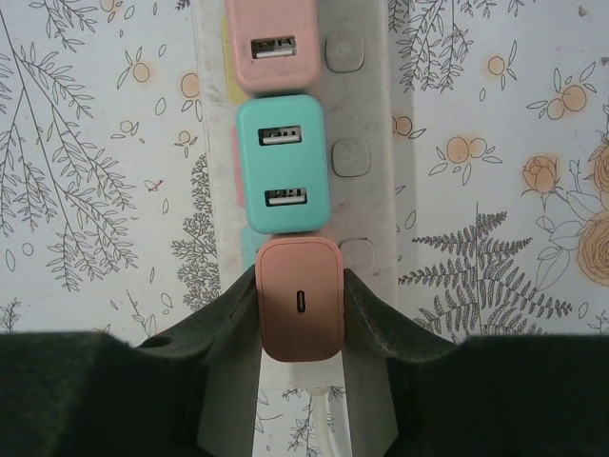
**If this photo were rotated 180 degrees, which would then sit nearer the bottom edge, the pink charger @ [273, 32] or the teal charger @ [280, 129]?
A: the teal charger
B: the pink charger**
B

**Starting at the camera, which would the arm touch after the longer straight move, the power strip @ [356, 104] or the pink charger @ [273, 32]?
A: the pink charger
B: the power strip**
B

